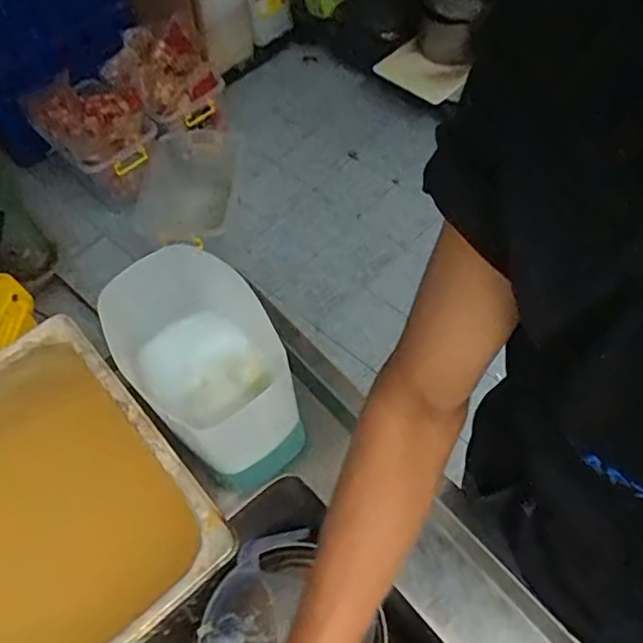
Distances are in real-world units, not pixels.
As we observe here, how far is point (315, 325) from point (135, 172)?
74.2cm

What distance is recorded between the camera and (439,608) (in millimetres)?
603

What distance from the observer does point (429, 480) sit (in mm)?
442

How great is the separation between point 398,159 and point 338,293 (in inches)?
19.90

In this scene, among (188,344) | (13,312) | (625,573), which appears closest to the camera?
(625,573)

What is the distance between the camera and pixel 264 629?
0.796 metres

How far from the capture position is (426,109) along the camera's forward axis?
193.7cm

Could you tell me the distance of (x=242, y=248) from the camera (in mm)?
1682

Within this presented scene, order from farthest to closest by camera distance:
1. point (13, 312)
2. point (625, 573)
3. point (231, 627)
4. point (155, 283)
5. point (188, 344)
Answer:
point (13, 312) > point (231, 627) > point (188, 344) > point (155, 283) > point (625, 573)

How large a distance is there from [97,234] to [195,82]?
0.579m

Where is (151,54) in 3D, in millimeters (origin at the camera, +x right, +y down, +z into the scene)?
(-516, -808, 1822)

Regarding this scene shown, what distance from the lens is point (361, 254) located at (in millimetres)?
1827

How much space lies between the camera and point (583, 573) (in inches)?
17.82

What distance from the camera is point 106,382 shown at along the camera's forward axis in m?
0.589

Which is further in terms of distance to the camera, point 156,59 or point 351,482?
point 156,59

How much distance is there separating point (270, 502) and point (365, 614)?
28.9 cm

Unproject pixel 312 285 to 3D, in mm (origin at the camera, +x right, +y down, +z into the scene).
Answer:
(-26, -101, 1718)

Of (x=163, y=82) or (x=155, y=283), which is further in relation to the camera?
(x=163, y=82)

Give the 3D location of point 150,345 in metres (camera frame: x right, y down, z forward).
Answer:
(-0.187, 0.026, 0.658)

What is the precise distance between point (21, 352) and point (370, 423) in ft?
1.286

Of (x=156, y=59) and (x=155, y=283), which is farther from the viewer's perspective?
(x=156, y=59)

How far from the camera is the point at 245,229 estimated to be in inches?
66.60

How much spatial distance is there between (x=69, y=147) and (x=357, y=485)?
149.7cm
